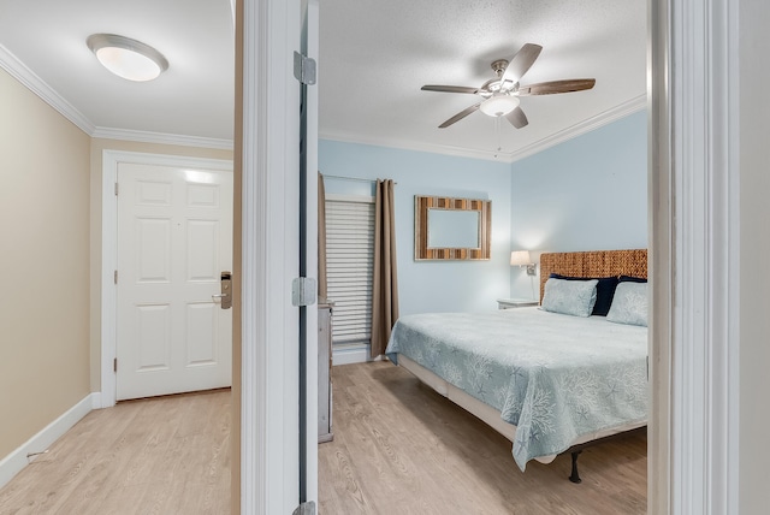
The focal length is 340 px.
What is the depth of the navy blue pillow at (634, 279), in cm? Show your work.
Opposite edges: (618, 278), (647, 280)
Physical size ≈ 25.8 cm
Size in the image = √((647 - 618)² + (280 - 278)²) = 29 px
Distance from the camera = focal length × physical size / size in the image = 340 × 25.8 / 29 = 302.5 cm
